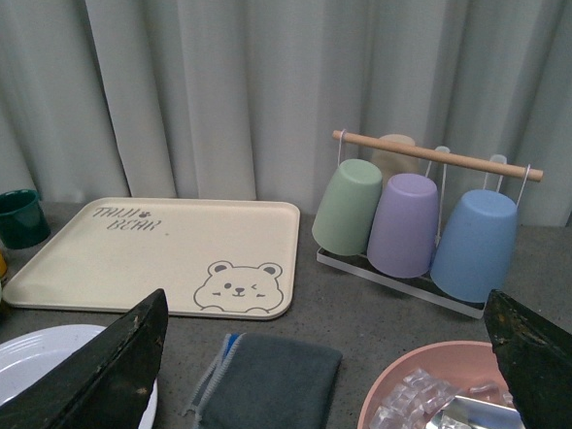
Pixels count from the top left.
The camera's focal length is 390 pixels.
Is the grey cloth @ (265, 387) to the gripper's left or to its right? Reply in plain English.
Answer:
The side of the gripper that the grey cloth @ (265, 387) is on is the left.
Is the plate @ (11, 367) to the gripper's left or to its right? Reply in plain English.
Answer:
The side of the gripper that the plate @ (11, 367) is on is the left.
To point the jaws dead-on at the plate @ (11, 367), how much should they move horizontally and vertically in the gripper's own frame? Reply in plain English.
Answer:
To line the gripper up with the plate @ (11, 367) in its own frame, it should move 300mm left and 274mm down.
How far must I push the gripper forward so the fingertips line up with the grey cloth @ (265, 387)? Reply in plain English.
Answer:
Moving straight along its axis, the tool tip reaches the level of the grey cloth @ (265, 387) after 162mm.
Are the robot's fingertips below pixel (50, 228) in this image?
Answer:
Yes.
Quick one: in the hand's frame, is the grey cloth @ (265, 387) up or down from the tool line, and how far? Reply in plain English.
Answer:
According to the wrist camera, the grey cloth @ (265, 387) sits relative to the claw's center line at 264mm down.
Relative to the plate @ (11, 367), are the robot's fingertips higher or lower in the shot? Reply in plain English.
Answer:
In the shot, the robot's fingertips appear higher than the plate @ (11, 367).
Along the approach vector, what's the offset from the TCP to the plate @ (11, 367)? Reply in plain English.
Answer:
Moving straight along its axis, the tool tip reaches the level of the plate @ (11, 367) after 191mm.
